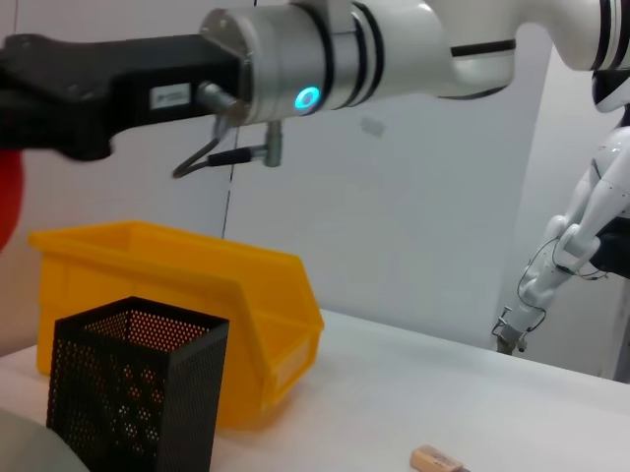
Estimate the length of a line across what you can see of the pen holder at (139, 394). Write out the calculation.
Actual size: about 9.5 cm
Edge pixels: (50, 378), (220, 393)
Size in pixels = sqrt((220 - 50)^2 + (393 - 378)^2) = 171 px
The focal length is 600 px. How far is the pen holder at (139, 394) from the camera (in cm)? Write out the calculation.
Distance = focal length * actual size / size in pixels = 600 * 9.5 / 171 = 33.3 cm
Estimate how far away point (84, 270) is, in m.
0.466
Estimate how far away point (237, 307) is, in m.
0.429
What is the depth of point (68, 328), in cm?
32.0
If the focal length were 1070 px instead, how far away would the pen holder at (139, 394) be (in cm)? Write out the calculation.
Distance = focal length * actual size / size in pixels = 1070 * 9.5 / 171 = 59.4 cm
